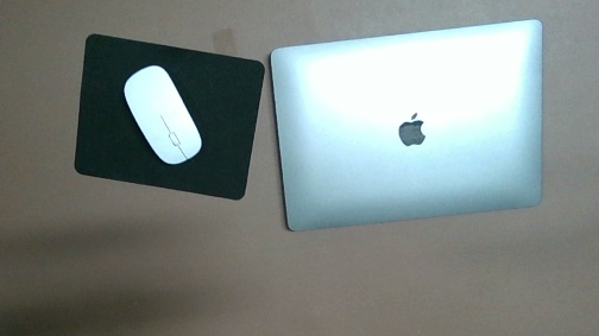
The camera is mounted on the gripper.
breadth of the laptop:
21.1 cm
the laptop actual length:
30.5 cm
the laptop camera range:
53.0 cm
